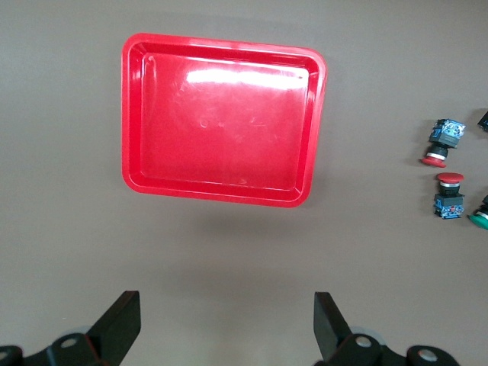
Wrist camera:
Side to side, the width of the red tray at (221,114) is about 32.7 cm.
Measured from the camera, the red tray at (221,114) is 51.5 cm away.
